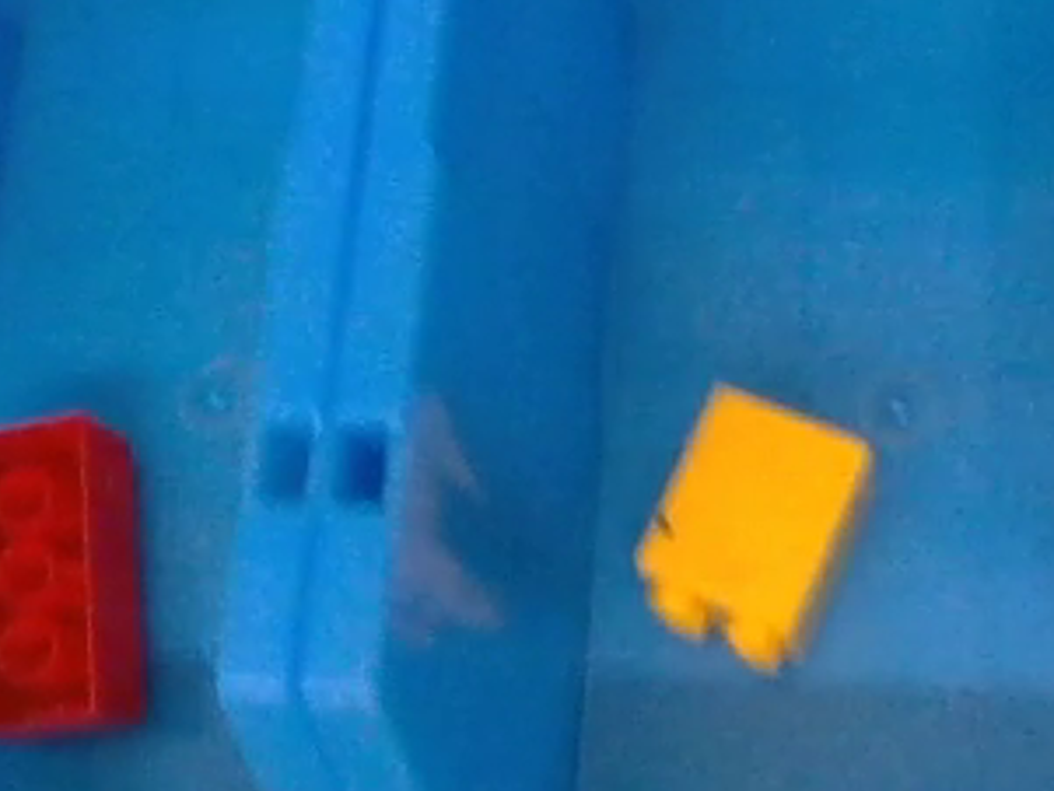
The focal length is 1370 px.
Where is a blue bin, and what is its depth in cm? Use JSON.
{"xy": [369, 120], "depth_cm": 19.3}
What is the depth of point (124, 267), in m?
0.317
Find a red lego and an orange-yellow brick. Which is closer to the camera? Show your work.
Red lego: at (40, 505), depth ~ 28.7 cm
Orange-yellow brick: at (740, 547), depth ~ 25.2 cm
Compare the depths: 25.2 < 28.7
Closer: orange-yellow brick
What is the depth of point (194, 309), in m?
0.312
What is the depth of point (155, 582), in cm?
29.9
